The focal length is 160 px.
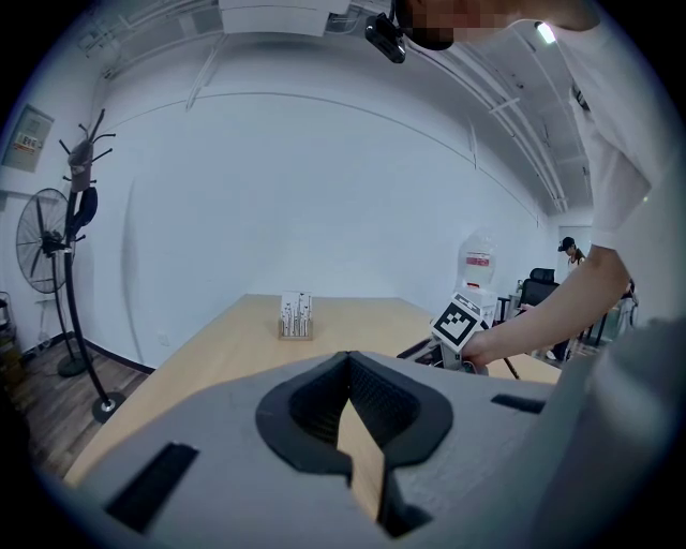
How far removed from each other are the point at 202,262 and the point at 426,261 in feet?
4.895

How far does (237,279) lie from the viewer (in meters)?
0.823

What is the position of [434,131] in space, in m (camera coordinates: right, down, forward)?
(0.819, -1.272, 1.075)

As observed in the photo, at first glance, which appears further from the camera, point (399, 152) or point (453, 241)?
point (453, 241)

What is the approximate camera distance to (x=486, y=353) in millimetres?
199

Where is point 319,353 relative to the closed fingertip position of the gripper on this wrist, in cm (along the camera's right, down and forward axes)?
(-7.1, 16.1, 28.7)

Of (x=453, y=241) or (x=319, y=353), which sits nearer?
(x=319, y=353)

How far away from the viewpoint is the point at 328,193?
0.909 m

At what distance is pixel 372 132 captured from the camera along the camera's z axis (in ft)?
3.058

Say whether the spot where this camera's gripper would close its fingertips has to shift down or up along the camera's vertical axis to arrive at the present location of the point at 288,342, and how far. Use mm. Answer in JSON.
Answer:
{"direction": "down", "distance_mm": 149}

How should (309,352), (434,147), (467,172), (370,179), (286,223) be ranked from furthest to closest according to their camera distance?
1. (467,172)
2. (434,147)
3. (370,179)
4. (286,223)
5. (309,352)

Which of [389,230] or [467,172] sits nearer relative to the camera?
[389,230]

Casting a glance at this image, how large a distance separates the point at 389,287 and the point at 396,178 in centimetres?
77.0

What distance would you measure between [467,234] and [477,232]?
0.558ft

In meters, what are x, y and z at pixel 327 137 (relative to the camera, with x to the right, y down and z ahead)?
(-0.105, -0.859, 0.861)

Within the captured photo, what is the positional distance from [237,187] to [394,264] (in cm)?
109.4

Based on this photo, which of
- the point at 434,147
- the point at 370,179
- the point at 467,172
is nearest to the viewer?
the point at 370,179

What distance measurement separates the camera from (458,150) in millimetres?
1166

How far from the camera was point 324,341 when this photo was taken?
1.505 ft

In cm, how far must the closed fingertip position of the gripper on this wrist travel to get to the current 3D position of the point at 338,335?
42.7

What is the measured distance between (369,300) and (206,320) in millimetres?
1013

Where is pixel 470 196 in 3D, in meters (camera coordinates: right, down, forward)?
(1.212, -0.723, 1.246)

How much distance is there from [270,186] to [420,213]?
1026 mm

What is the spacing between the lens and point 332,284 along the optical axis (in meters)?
0.978

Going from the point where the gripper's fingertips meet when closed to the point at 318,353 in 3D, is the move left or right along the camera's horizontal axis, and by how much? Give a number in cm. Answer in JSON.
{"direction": "left", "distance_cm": 7.3}

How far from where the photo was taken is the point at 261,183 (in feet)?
2.620

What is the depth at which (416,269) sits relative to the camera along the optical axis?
113.8 centimetres
